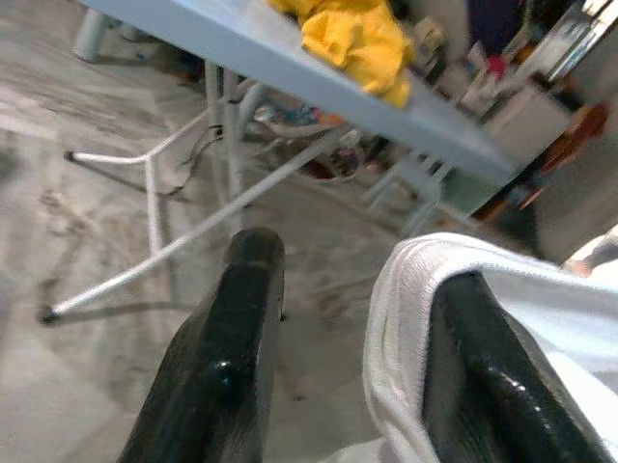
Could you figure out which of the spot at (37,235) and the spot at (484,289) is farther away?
The spot at (37,235) is the more distant one.
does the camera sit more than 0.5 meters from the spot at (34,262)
yes
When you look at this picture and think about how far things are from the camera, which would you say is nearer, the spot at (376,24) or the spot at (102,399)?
Going with the spot at (376,24).
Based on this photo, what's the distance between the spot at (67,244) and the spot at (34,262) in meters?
My estimate is 0.084 meters.
